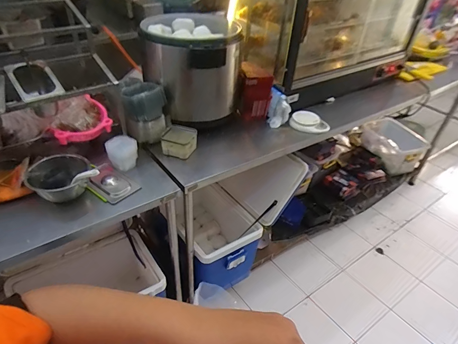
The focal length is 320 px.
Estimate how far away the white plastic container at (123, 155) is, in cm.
99.6
